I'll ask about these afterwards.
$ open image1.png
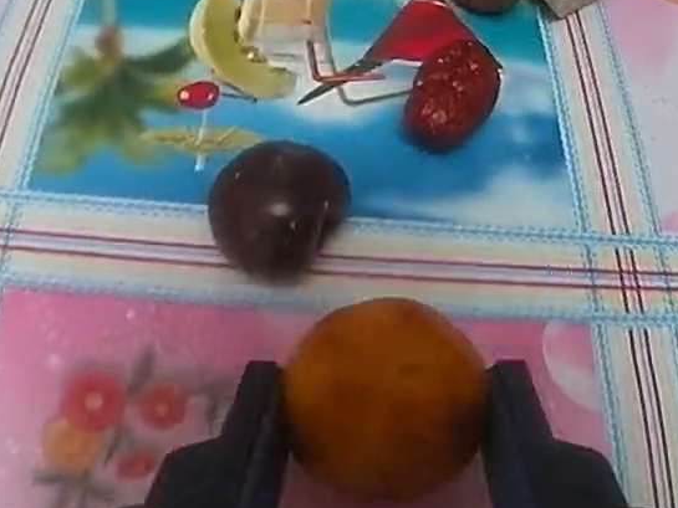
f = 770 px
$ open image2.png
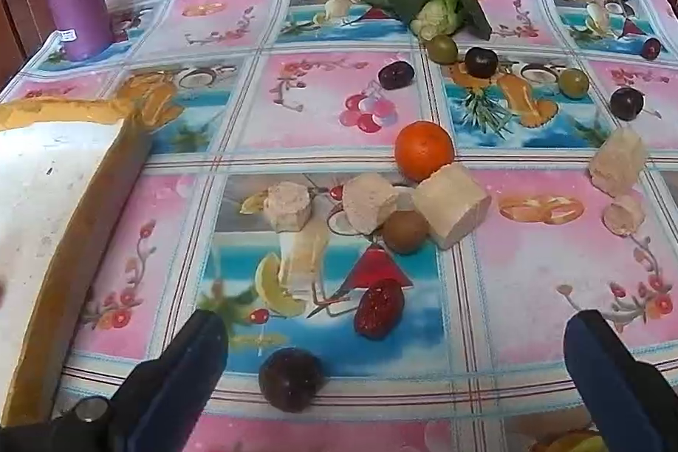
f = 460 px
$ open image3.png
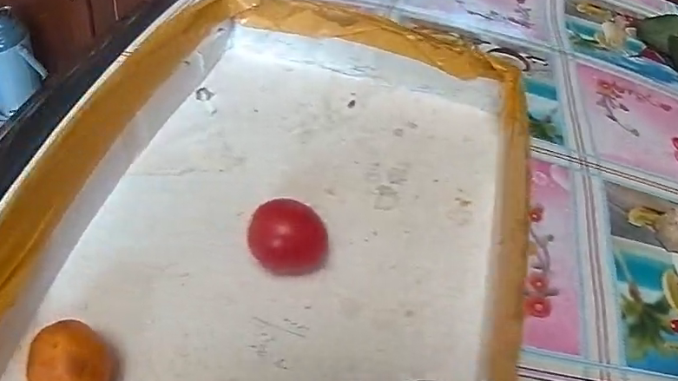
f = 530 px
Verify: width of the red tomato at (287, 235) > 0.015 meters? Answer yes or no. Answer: Yes.
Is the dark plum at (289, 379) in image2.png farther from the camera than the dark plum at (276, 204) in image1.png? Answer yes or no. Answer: Yes.
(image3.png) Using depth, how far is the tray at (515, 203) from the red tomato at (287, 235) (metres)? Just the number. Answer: 0.095
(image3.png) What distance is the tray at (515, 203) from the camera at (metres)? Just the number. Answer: 0.222
